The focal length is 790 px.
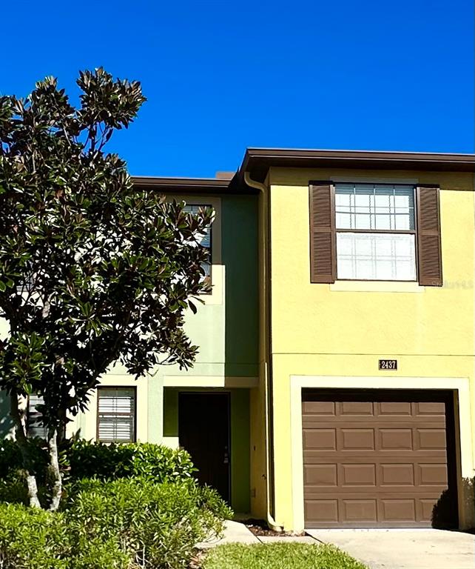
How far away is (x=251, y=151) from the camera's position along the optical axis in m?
13.1

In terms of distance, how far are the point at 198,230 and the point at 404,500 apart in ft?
20.7

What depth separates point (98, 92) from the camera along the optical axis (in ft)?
32.4

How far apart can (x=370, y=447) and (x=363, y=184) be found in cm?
441

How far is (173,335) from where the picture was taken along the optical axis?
9.88m

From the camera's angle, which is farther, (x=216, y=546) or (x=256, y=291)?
(x=256, y=291)

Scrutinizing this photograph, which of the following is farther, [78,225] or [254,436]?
[254,436]

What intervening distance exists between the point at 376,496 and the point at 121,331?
5.77m

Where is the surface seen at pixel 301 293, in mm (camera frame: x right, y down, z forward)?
(1059, 141, 13070)

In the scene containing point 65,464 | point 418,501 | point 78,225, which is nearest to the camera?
point 78,225

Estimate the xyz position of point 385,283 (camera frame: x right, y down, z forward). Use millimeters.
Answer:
(2475, -19, 13242)

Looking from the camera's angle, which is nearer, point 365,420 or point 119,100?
point 119,100

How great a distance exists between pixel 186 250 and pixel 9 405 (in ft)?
19.5

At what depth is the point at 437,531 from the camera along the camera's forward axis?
12.7 metres

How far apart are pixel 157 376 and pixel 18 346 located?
17.6 feet

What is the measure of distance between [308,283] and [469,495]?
4311 millimetres

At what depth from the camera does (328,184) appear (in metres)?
13.4

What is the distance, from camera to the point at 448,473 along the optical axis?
13.1 m

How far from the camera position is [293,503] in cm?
1251

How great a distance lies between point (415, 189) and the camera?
13539 mm

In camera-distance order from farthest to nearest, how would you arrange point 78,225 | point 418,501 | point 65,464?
1. point 418,501
2. point 65,464
3. point 78,225

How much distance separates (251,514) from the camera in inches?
561

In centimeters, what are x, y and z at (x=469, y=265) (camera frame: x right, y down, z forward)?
(396, -32, 1349)
